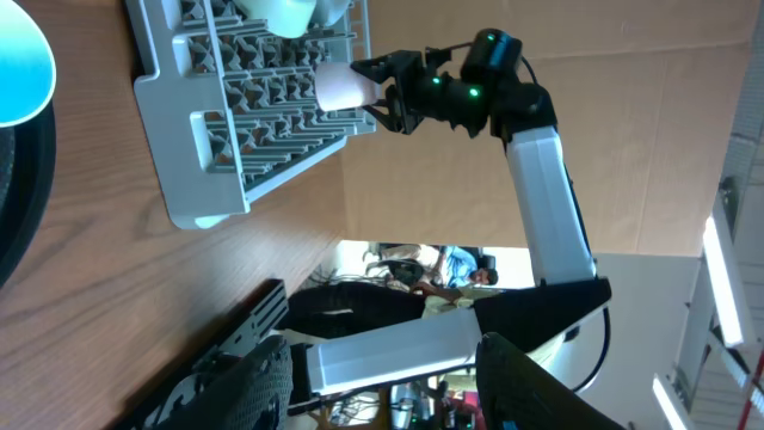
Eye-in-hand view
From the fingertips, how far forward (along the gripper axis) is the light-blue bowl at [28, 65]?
17.6cm

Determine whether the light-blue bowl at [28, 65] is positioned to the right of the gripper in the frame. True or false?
False

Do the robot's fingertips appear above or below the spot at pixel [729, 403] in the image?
Above

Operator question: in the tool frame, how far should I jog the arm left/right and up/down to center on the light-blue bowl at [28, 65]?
Left by 21.4cm and up by 5.1cm

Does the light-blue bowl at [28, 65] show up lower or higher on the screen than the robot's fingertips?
Higher

